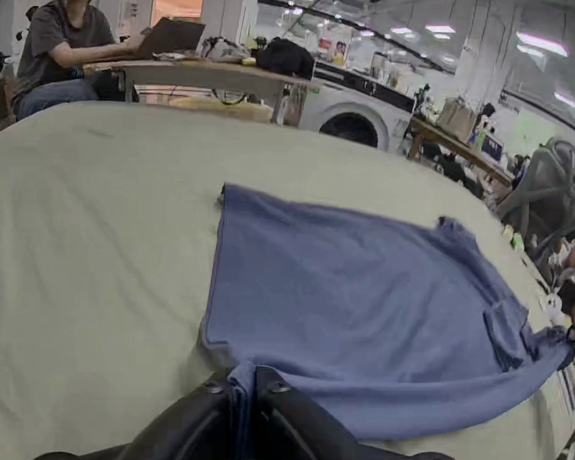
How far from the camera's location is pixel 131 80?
970 millimetres

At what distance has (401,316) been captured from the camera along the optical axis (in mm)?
301

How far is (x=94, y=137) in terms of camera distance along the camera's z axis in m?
0.461

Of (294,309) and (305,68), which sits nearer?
(294,309)

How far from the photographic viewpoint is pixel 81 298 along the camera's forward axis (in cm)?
18.5

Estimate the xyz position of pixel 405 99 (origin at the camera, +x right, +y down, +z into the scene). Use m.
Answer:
(0.652, -0.702, 1.199)

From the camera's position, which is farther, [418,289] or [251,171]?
[251,171]

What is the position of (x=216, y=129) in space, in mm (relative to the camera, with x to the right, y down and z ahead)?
(-192, -291, 674)

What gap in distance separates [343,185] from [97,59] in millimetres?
1080

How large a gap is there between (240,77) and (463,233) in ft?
3.092

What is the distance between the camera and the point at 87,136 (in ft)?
1.504

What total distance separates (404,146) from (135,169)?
56.24 inches

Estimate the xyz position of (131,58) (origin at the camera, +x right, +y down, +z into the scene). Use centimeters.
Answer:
(-58.3, -72.8, 76.0)

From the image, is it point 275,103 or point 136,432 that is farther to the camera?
point 275,103

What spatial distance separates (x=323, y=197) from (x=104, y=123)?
612 mm

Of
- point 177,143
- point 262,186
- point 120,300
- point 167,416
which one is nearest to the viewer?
point 167,416

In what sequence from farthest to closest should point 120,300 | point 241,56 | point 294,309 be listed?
1. point 241,56
2. point 294,309
3. point 120,300

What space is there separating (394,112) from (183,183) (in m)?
1.255

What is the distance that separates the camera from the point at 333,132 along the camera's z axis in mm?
1318

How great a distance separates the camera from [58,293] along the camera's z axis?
6.99 inches

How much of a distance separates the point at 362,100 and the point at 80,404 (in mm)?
1432

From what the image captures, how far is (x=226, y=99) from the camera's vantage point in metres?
1.470

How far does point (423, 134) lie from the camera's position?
4.251 feet
